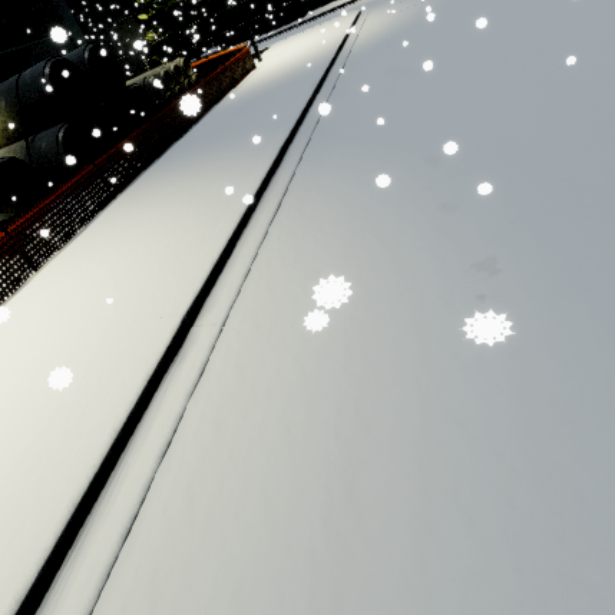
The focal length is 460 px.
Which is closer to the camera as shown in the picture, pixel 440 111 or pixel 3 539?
pixel 3 539

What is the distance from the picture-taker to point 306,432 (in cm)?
373

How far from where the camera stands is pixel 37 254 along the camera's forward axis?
905 cm

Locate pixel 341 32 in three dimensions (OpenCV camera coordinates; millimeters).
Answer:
(1466, -11806, 18647)

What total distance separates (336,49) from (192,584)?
1684 centimetres

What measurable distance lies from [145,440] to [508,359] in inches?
120

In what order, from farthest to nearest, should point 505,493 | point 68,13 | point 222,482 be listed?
1. point 68,13
2. point 222,482
3. point 505,493

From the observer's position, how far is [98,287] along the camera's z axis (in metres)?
6.62

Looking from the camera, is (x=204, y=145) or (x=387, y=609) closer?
(x=387, y=609)

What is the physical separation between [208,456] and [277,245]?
10.6 ft

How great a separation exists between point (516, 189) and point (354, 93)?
7.13m

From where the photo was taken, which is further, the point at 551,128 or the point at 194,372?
the point at 551,128

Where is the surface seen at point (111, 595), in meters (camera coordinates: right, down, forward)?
(-1.34, 1.92, 3.21)

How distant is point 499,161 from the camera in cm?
602

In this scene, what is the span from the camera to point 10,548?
135 inches

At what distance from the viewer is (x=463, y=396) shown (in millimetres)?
3551

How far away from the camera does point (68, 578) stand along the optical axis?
10.9ft

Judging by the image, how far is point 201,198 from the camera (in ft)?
26.8

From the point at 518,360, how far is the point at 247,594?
7.93 feet

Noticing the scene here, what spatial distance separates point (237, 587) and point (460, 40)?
12.8 m

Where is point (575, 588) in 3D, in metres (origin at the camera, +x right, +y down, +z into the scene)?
(1.26, 1.32, 2.57)

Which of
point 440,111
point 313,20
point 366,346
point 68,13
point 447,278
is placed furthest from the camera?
point 313,20

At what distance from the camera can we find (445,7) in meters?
16.0
